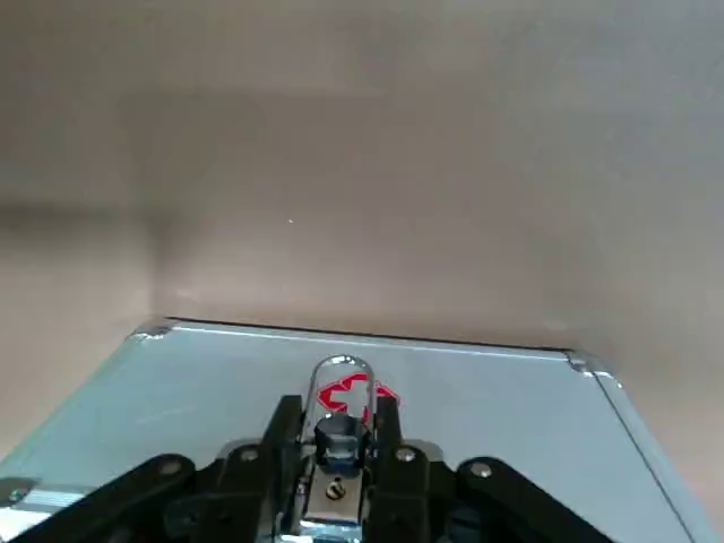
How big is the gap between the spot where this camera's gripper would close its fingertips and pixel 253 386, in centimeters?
5.2

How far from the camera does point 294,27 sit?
176mm

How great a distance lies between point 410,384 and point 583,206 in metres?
0.11

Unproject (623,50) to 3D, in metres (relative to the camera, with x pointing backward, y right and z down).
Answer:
(-0.170, 0.101, -0.089)

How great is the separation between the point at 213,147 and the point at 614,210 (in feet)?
0.61

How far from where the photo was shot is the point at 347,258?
8.60 inches

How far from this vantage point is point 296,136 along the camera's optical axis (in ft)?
0.64

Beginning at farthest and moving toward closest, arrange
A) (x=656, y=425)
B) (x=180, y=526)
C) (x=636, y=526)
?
(x=656, y=425), (x=636, y=526), (x=180, y=526)

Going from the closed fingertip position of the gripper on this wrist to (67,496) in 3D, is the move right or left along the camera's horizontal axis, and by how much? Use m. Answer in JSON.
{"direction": "left", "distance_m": 0.084}

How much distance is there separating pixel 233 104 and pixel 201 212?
0.05m

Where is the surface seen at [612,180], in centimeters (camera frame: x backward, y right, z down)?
(-19.2, 10.9, -4.3)

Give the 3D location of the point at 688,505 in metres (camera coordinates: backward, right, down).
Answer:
(-0.147, 0.109, 0.076)

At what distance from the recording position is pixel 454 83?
18.0 cm

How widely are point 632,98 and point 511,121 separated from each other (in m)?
0.05

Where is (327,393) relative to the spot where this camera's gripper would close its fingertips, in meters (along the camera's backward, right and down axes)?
(-0.022, -0.007, -0.004)

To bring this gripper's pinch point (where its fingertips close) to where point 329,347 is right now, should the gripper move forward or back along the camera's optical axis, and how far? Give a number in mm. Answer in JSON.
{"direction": "forward", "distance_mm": 63}

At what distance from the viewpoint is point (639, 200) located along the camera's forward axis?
0.638 feet

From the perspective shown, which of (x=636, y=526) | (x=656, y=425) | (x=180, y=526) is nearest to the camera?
(x=180, y=526)

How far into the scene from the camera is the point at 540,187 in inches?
7.71

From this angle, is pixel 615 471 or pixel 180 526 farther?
pixel 615 471

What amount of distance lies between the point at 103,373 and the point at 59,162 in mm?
104

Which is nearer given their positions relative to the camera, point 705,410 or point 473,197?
point 473,197

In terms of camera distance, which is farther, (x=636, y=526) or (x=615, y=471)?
(x=615, y=471)

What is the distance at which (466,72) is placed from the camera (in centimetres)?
17.8

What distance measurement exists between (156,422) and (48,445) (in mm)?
35

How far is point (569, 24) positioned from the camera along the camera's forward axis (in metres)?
0.17

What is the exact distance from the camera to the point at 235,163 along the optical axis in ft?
0.66
